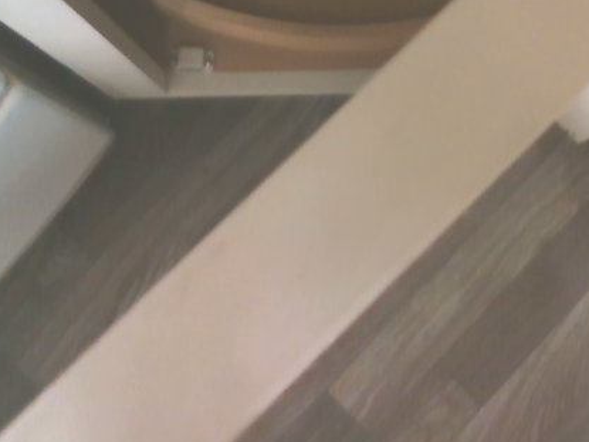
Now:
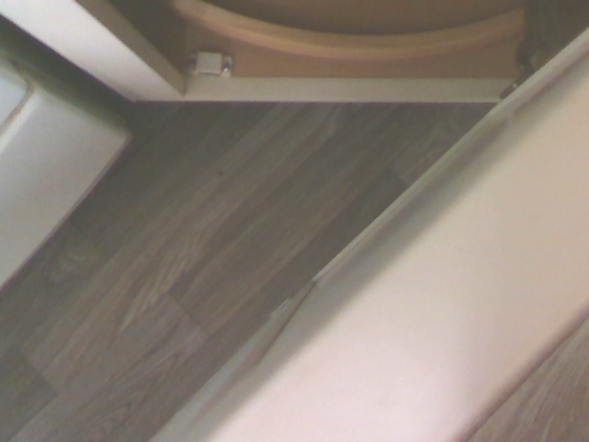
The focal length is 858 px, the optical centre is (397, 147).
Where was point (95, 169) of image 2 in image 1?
[79, 168]
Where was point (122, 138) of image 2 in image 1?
[105, 137]
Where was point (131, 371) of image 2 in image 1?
hidden
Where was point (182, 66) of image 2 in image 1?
[164, 62]
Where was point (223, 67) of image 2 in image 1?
[205, 62]
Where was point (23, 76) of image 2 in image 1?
[2, 70]
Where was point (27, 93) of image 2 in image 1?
[6, 87]
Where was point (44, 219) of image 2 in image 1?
[28, 219]
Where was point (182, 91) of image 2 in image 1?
[164, 87]
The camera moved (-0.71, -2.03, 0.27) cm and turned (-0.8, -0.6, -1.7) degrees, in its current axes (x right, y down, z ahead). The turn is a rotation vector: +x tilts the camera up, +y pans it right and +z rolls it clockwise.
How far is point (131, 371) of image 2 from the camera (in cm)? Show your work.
Same point in image 1: hidden, so can't triangulate
Depth by eye ≈ 86.7 cm
